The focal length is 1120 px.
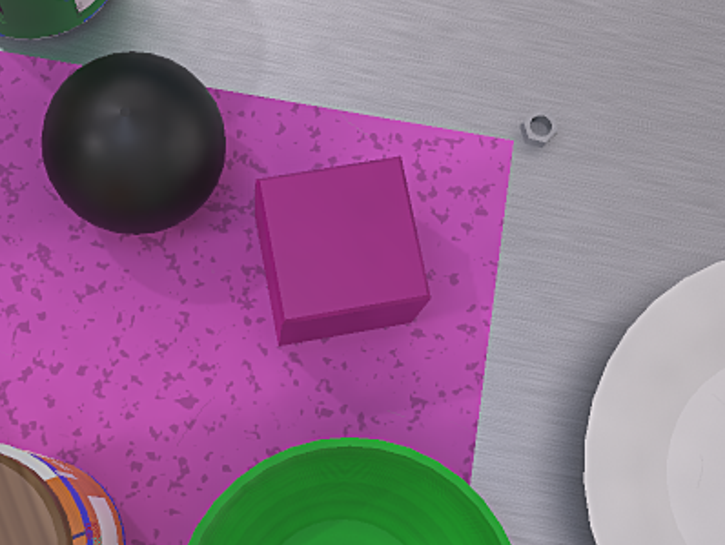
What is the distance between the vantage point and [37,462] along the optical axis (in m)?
0.314

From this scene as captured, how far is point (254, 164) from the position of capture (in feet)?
1.466

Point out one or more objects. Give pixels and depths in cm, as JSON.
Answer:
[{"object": "nut", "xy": [545, 121], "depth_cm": 46.0}, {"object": "ball", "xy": [133, 143], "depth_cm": 37.7}]

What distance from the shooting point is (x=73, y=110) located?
38.1 centimetres

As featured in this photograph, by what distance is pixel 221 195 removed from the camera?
44.3 cm

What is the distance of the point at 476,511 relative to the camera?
0.390 meters

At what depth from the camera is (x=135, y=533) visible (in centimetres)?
41.2

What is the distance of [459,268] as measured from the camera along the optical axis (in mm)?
446
